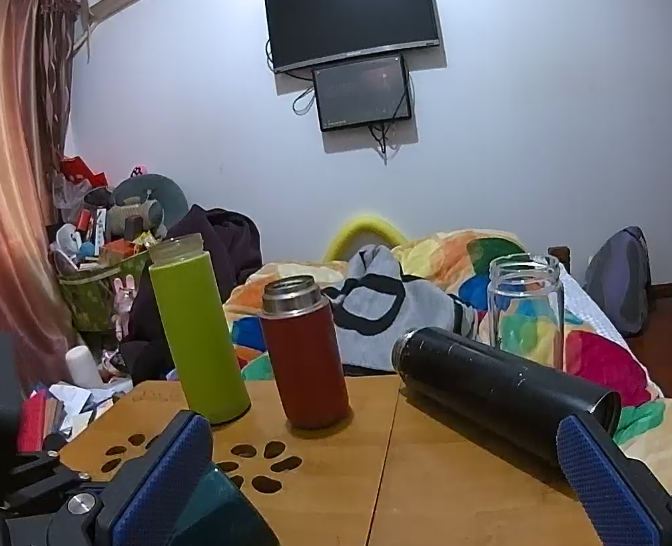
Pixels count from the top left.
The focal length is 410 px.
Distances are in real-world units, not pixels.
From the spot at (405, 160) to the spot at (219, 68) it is 103 centimeters.
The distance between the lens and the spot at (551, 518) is 19 centimeters.
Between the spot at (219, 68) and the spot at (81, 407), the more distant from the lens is the spot at (219, 68).
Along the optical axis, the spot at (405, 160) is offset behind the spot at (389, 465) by 148 centimeters.
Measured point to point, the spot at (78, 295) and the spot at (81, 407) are 121 centimeters apart.
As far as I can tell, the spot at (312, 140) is 182 centimeters from the camera.
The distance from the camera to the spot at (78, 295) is 178 centimeters.
